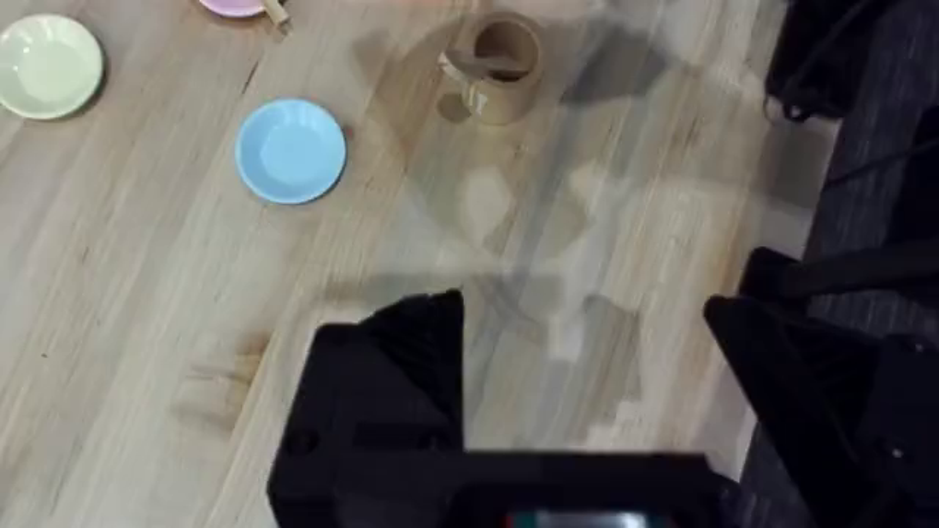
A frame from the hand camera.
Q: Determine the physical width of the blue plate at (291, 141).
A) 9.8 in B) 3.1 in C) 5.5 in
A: B) 3.1 in
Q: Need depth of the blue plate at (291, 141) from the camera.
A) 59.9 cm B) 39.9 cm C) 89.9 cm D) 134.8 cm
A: B) 39.9 cm
